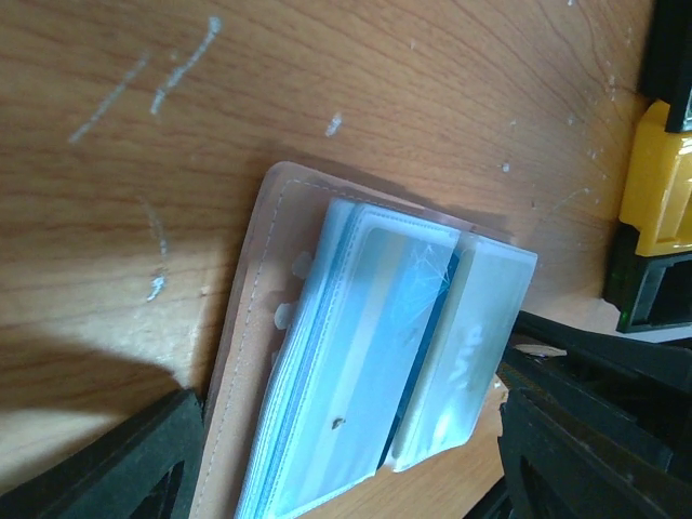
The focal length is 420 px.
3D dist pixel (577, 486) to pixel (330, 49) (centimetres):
9.5
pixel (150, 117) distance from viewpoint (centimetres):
7.1
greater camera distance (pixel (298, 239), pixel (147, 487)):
pixel (298, 239)
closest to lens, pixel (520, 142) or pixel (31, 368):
pixel (31, 368)
